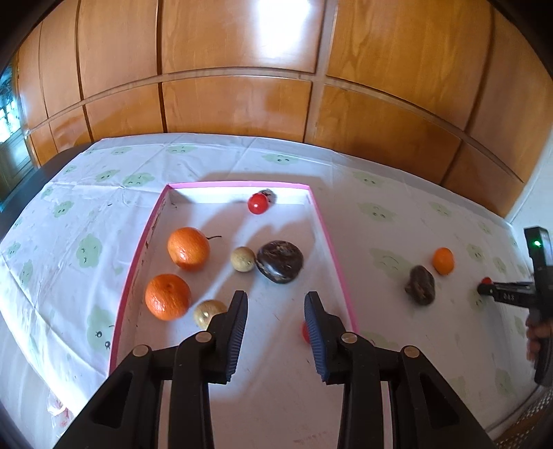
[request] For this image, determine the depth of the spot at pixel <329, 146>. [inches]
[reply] Approximately 17.6 inches
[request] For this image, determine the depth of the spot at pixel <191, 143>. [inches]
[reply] Approximately 15.4 inches
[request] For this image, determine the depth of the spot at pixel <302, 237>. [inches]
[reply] Approximately 9.5 inches
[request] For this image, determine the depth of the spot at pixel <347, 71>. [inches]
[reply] Approximately 12.0 inches
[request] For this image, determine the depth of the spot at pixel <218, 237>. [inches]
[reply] Approximately 8.9 inches
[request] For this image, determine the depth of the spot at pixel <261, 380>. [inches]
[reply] Approximately 5.4 inches
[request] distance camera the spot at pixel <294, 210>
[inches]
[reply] Approximately 10.6 inches
